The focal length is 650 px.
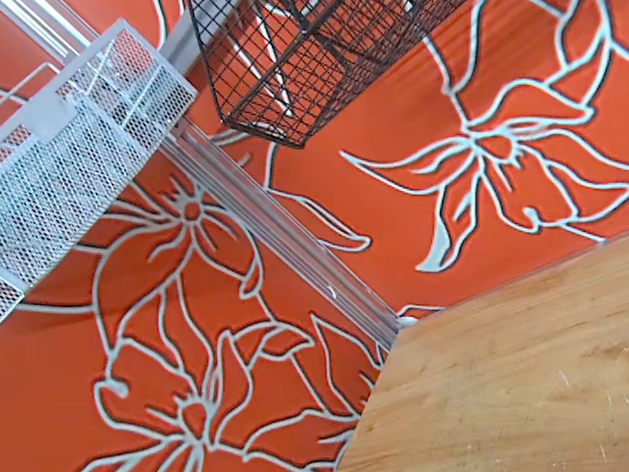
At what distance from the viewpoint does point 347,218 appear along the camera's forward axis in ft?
2.683

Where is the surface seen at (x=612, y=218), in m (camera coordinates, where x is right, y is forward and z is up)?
(0.300, 0.616, 0.019)

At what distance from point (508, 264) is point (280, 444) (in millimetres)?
336

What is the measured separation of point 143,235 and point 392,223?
27.5 centimetres

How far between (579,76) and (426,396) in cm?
34.0

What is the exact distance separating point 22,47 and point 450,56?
0.452m

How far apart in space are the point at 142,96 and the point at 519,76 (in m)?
0.352

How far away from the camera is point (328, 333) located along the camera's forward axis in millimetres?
868

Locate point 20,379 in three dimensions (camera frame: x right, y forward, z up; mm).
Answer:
(-263, 676, -132)

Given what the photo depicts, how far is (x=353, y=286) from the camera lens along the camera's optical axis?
0.879 metres

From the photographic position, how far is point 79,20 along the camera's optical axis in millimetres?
792

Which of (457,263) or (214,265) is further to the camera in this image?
(214,265)

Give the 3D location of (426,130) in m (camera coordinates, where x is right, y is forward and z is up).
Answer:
(0.119, 0.671, 0.097)

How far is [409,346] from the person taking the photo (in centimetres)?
80.6

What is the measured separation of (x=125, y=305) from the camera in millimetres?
752

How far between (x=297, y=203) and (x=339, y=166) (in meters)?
0.099

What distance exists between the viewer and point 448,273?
0.786 meters

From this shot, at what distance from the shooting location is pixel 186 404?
0.742 meters

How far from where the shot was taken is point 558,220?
0.652m
